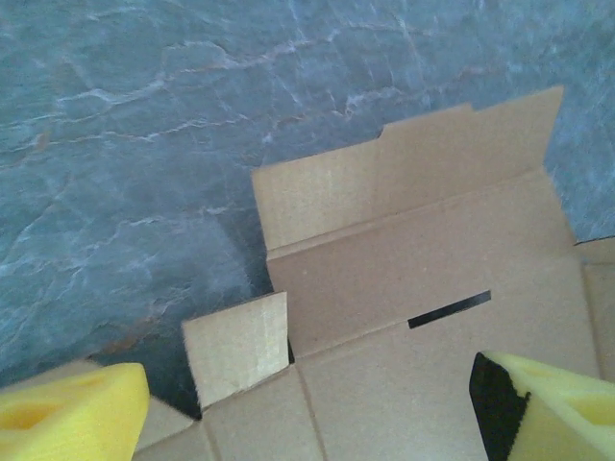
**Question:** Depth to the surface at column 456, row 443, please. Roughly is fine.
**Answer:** 16 centimetres.

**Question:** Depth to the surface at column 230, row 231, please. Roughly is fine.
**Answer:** 17 centimetres.

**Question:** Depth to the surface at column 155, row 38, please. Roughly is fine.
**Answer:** 17 centimetres.

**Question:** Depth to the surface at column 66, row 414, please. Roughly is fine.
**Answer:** 7 centimetres.

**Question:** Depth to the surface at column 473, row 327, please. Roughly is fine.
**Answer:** 16 centimetres.

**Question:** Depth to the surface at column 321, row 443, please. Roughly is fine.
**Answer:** 15 centimetres.

